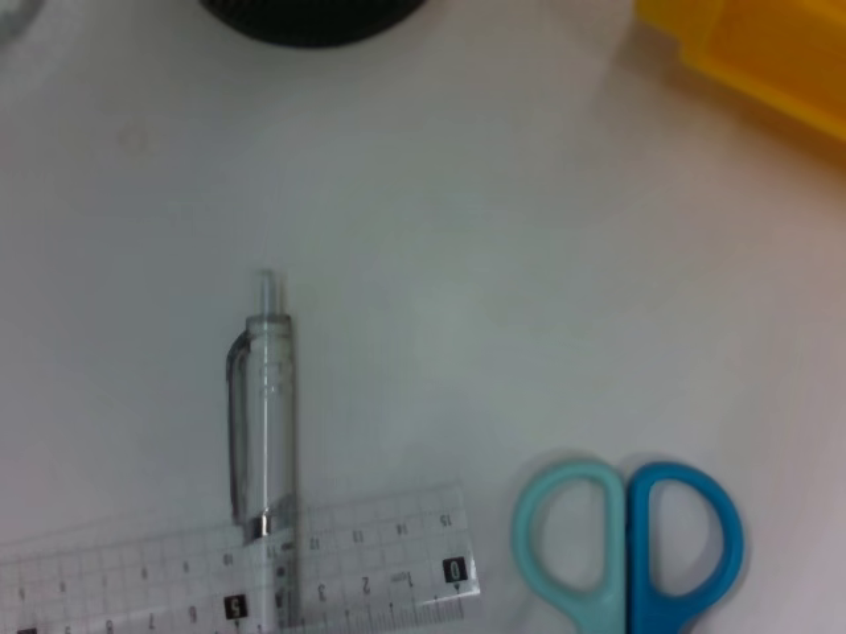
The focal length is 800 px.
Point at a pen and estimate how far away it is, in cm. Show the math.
Position in the image: (259, 359)
Edges: (230, 453), (295, 451)
Size in the image = sqrt((295 - 230)^2 + (453 - 451)^2) = 65 px
Real size: about 1.6 cm
Depth = focal length * real size / size in the image = 800 * 1.6 / 65 = 19.7 cm
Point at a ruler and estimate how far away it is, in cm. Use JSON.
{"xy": [377, 564], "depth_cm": 19.0}
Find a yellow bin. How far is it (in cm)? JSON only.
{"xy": [776, 49], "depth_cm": 16.4}
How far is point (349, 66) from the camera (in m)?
0.207
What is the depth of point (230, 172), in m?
0.204
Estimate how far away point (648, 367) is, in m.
0.196
